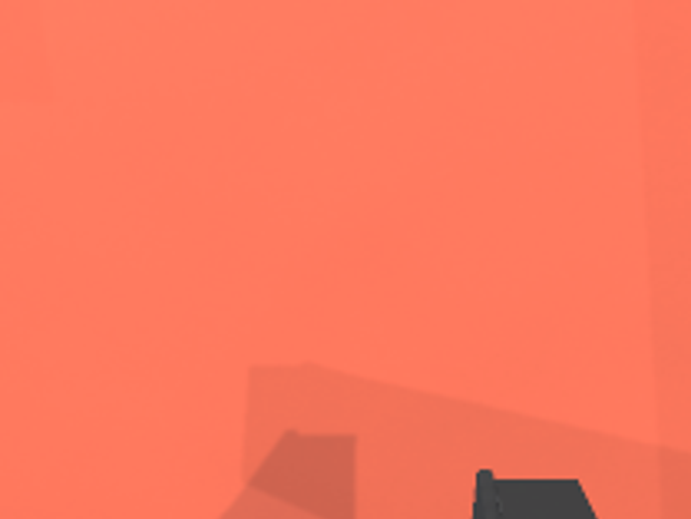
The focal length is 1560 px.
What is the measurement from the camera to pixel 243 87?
14.7 cm

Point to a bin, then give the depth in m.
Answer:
(266,183), 0.153 m

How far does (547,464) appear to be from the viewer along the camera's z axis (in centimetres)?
17.6

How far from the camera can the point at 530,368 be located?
6.61 inches

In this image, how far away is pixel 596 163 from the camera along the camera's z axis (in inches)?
6.05
